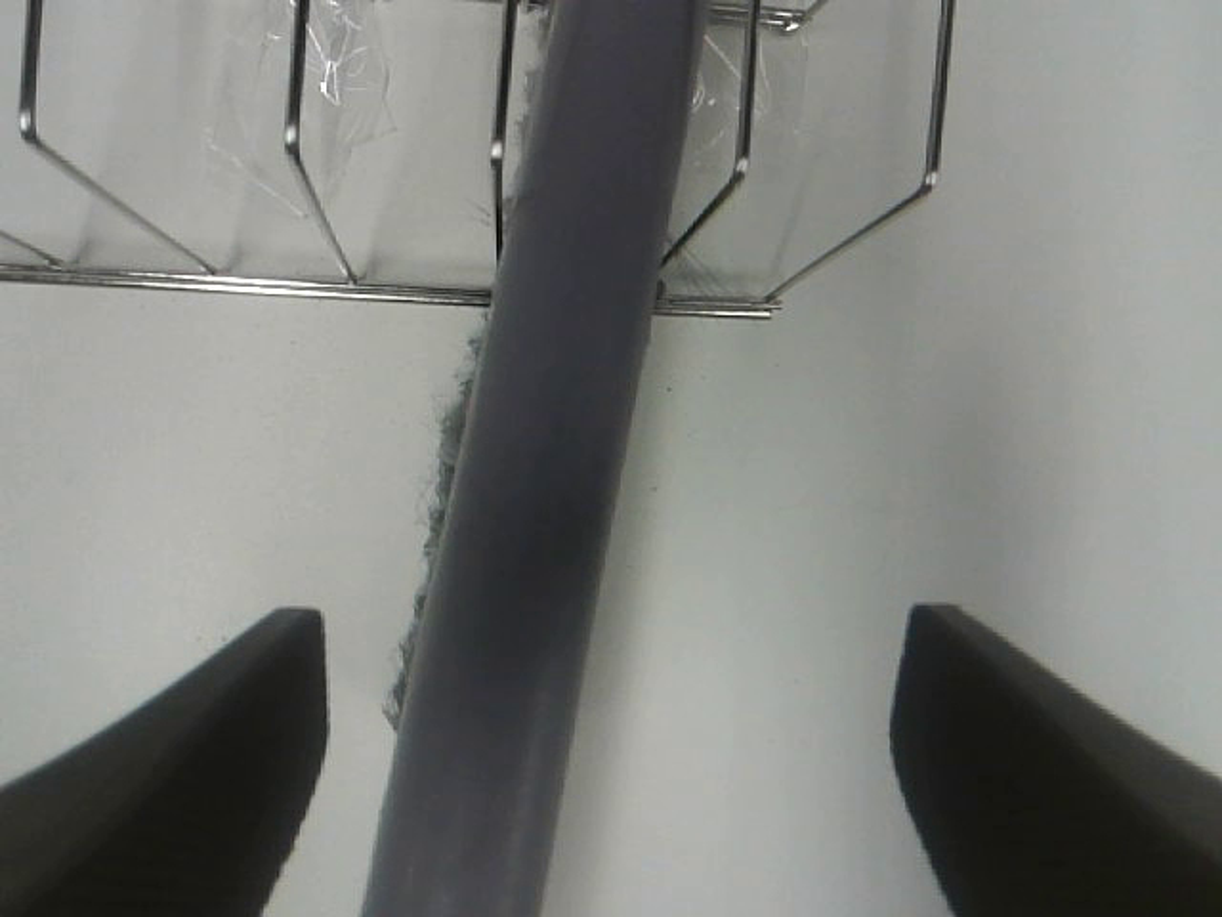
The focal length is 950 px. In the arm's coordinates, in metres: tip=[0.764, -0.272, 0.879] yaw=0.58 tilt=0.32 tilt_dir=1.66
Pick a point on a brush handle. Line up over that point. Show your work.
Brush handle: at (493, 679)
Where the gripper would land: (573, 597)
Offset right in the picture ≈ -0.013 m
Offset up in the picture ≈ -0.012 m
Picture right, in the arm's axes = (cos(yaw), sin(yaw)) = (cos(0.58), sin(0.58)) = (0.836, 0.548)
Picture up, in the arm's axes = (-sin(yaw), cos(yaw)) = (-0.548, 0.836)
Move = offset right × picture right + offset up × picture up = -0.013 × (0.836, 0.548) + (-0.012) × (-0.548, 0.836) = (-0.004, -0.017) m
Goal = tip + move = (0.764, -0.272) + (-0.004, -0.017) = (0.760, -0.289) m
Length of the move = √((-0.004)² + (-0.017)²) = 0.017 m
Already lined up (within 0.02 m)? 0.017 < 0.02, so yes
